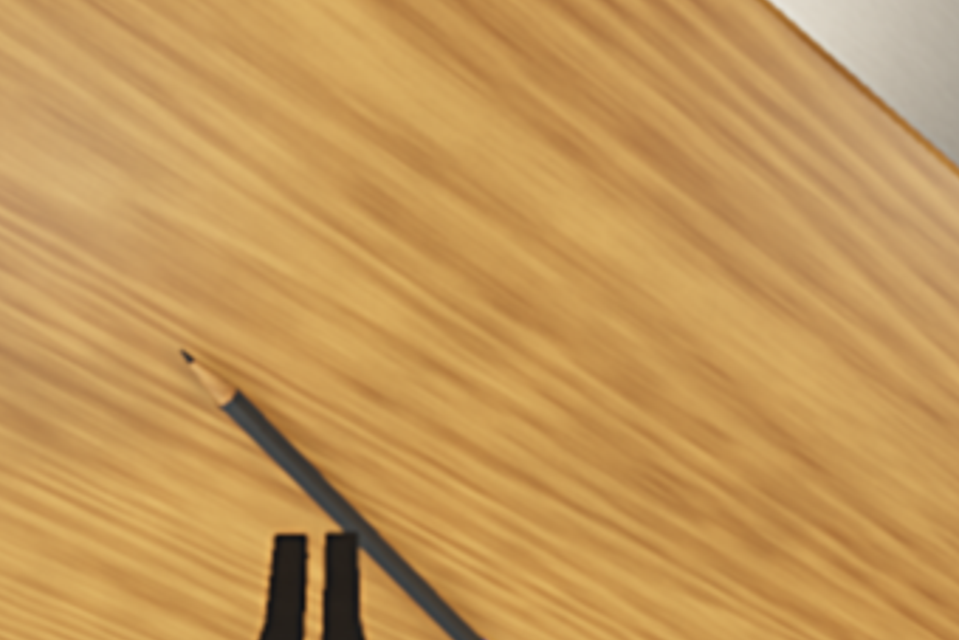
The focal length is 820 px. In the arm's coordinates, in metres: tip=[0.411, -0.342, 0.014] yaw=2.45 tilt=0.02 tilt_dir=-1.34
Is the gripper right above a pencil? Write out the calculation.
Pencil: pixel (348, 517)
Where the gripper would land: (324, 432)
Gap right in the picture ~ 0.006 m
Gap up in the picture ~ -0.023 m
Picture right, in the arm's axes = (cos(yaw), sin(yaw)) = (cos(2.45), sin(2.45)) = (-0.770, 0.638)
Picture up, in the arm's axes = (-sin(yaw), cos(yaw)) = (-0.638, -0.770)
Move = gap right * picture right + gap up * picture up = 0.006 * (-0.770, 0.638) + (-0.023) * (-0.638, -0.770) = (0.010, 0.022) m
New position = tip + move = (0.411, -0.342) + (0.010, 0.022) = (0.421, -0.320) m
Length of the move = sqrt(0.010**2 + 0.022**2) = 0.024 m
Lined up (within 0.02 m)? 0.024 >= 0.02, so no
